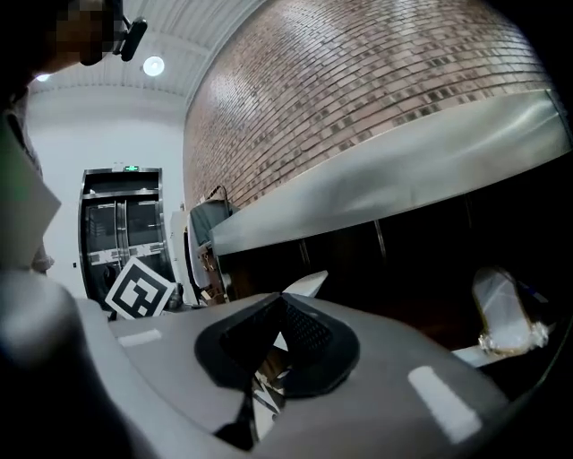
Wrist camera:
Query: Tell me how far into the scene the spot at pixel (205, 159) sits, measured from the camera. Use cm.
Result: about 172.8 cm
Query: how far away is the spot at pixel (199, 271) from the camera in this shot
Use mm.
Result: about 720 mm
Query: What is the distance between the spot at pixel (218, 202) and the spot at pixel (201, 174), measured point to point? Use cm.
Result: about 132.7 cm
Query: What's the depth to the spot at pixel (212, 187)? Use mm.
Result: about 1584 mm
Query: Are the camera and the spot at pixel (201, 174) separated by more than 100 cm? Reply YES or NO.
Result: YES
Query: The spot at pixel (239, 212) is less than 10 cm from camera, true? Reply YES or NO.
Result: NO
